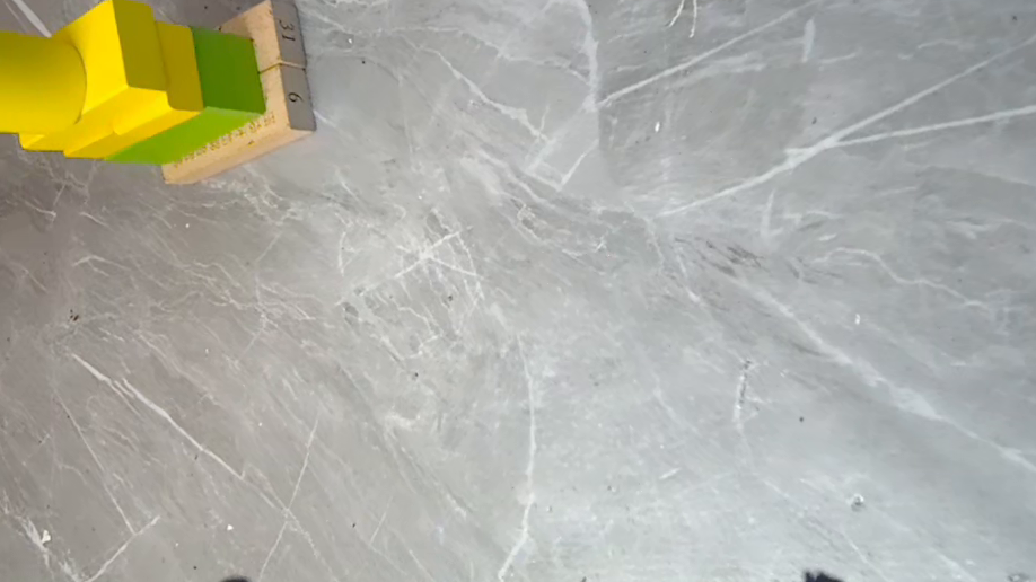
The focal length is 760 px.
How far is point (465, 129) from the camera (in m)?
0.270
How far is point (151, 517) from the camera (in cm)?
34.6
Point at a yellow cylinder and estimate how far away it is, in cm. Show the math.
Position in the image: (7, 77)
Opposite edges: (2, 131), (16, 33)
Apparent size = √((16 − 2)² + (131 − 33)²) = 99 px
Actual size ≈ 2.9 cm
Depth = focal length × actual size / apparent size = 760 × 2.9 / 99 = 22.3 cm
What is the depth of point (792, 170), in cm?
21.7
